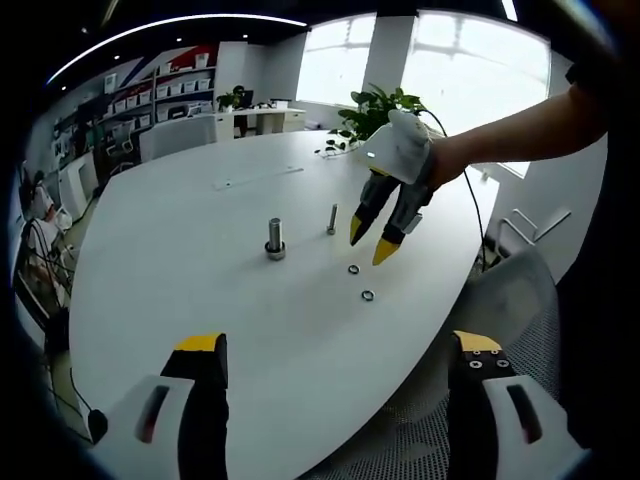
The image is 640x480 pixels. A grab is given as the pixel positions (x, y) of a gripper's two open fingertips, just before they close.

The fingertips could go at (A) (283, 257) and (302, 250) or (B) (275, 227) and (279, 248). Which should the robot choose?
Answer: B

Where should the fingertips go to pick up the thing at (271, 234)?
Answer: [[264, 237], [285, 239]]

